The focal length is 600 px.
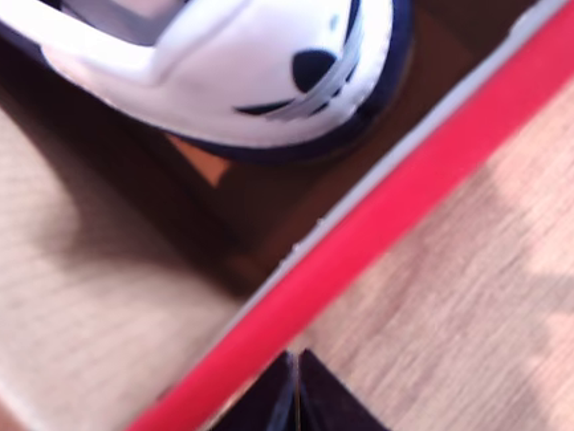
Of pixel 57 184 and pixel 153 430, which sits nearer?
pixel 153 430

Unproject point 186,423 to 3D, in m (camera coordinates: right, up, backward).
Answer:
(-0.014, -0.029, -0.082)

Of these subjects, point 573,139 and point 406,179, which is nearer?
point 406,179

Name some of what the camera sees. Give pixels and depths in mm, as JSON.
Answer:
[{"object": "shoe", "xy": [240, 32], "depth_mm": 94}]

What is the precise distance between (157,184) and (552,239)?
0.378 ft

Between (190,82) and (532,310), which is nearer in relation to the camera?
(190,82)

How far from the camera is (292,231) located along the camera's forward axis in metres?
0.186

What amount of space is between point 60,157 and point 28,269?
4.7cm

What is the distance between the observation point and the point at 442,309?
7.09 inches

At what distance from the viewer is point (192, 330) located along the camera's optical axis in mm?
126

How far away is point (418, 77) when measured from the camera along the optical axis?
173 millimetres

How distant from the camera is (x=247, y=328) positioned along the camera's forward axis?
0.258ft

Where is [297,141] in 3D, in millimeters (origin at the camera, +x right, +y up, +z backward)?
(2, 15, -118)

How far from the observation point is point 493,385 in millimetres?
177

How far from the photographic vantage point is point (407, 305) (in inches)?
7.19

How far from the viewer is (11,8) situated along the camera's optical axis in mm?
116

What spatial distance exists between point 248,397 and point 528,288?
10.2 cm
